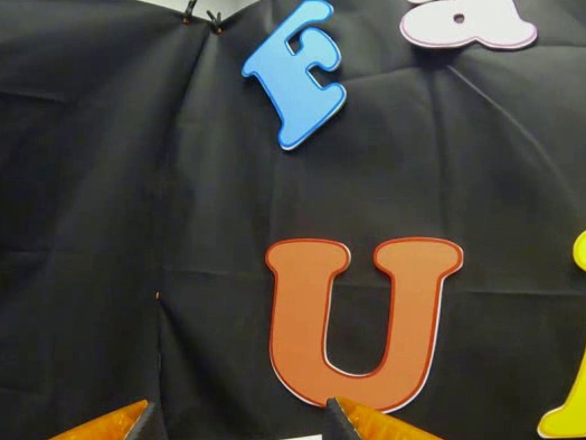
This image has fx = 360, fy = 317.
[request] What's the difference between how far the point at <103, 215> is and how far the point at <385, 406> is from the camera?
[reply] Around 0.209 meters
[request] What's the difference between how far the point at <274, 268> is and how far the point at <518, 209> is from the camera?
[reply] Around 0.219 meters
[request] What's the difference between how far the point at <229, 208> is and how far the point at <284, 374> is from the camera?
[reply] Around 0.124 meters
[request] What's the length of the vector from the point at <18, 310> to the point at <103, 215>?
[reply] Around 0.286 meters
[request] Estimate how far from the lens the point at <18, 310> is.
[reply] Around 0.526 meters
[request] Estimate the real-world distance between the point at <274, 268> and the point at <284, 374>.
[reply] Around 0.209 meters
